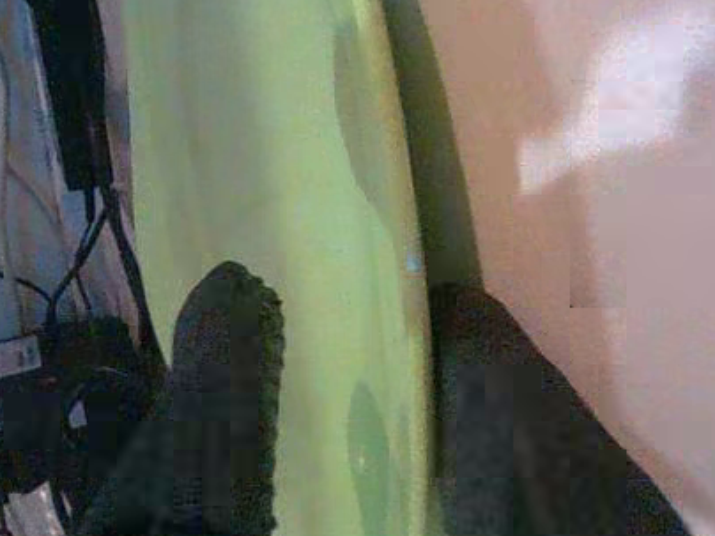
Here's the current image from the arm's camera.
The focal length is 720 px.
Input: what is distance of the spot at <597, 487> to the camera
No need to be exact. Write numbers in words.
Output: Seven centimetres.
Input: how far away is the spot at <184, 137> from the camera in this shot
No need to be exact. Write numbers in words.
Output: Twenty-three centimetres.
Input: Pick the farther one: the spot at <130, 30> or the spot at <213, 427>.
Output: The spot at <130, 30>.
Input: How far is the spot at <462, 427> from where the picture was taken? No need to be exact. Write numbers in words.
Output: Eight centimetres.
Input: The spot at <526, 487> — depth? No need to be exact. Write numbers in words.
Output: Seven centimetres.
